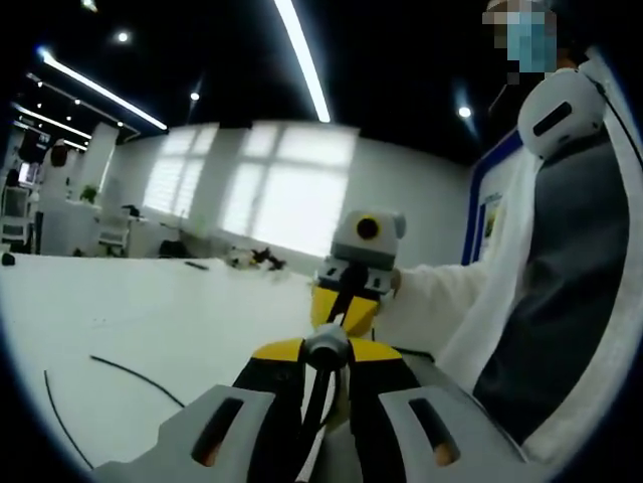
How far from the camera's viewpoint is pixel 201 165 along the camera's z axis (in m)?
2.827

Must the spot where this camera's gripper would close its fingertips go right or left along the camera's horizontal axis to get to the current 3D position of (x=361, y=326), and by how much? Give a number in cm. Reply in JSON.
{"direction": "right", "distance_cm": 2.5}

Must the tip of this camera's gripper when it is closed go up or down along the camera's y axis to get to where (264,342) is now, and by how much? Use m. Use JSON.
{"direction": "down", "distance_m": 0.256}

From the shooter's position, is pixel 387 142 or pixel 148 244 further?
pixel 387 142

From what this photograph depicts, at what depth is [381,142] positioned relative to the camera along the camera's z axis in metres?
2.450

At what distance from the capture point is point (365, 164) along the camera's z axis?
2.473m

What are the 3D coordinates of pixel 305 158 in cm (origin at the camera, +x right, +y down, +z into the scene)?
(-24.2, -110.3, 260.2)

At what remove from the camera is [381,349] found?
9.0cm

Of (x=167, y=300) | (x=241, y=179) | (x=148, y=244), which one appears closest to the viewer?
(x=167, y=300)

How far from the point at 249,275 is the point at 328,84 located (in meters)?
2.296

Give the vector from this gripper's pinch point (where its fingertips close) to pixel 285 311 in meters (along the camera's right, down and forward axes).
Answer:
(-0.187, 0.262, 0.844)

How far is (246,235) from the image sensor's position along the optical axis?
2674 mm

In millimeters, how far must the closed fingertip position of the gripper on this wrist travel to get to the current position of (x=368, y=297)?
79

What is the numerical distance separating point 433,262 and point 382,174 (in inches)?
48.34

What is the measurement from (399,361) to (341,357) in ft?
0.096

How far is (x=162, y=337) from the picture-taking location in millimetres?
400

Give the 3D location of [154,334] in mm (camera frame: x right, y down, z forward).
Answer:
(-455, 243, 392)

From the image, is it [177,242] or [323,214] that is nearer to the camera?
[177,242]

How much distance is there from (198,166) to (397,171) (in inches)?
117.43

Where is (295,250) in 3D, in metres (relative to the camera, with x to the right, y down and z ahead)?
(-0.350, 0.079, 2.580)

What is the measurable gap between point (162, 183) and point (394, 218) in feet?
13.757

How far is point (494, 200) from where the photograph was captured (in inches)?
65.72

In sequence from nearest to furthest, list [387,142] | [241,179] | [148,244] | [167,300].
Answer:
[167,300]
[148,244]
[387,142]
[241,179]

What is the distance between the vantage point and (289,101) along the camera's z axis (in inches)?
98.68

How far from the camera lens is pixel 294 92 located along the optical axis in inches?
90.84

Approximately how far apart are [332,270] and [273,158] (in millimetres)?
2798

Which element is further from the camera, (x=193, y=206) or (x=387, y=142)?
(x=193, y=206)
